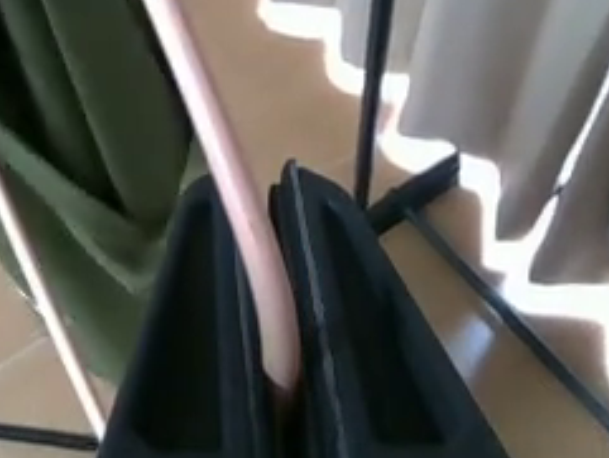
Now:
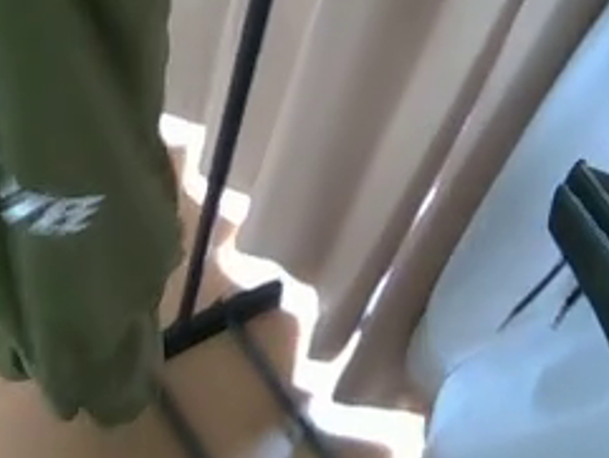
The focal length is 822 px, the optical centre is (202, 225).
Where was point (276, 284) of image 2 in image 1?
[451, 162]
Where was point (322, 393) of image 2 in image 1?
[516, 272]
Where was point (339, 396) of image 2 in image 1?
[537, 274]
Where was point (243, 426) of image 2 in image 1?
[436, 317]
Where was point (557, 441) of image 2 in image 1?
out of view
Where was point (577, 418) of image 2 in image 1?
out of view
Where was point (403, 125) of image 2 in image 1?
out of view
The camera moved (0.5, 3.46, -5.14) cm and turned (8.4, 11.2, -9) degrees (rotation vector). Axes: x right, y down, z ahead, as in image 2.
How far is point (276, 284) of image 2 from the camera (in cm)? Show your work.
Match in image 1: (451, 162)
Lens distortion: small
With the camera's turn undone = (451, 162) rotated by (-8.4, -11.2, 9) degrees = (281, 309)
Parallax in y = 309 - 284 = 25 px
Pixels from centre = 309 - 225 = 84 px
Depth = (focal length × move down - pixels from centre × move ahead) / parallax = (822 × 3.46 - 84 × (-5.14)) / 25 = (2844.12 - (-431.76)) / 25 = 3275.88 / 25 = 131.0 cm
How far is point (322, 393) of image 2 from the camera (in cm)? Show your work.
Match in image 1: (516, 272)
Lens distortion: small
With the camera's turn undone = (516, 272) rotated by (-8.4, -11.2, 9) degrees = (328, 424)
Parallax in y = 424 - 393 = 31 px
Pixels from centre = 424 - 225 = 199 px
Depth = (focal length × move down - pixels from centre × move ahead) / parallax = (822 × 3.46 - 199 × (-5.14)) / 31 = (2844.12 - (-1022.86)) / 31 = 3866.98 / 31 = 124.7 cm
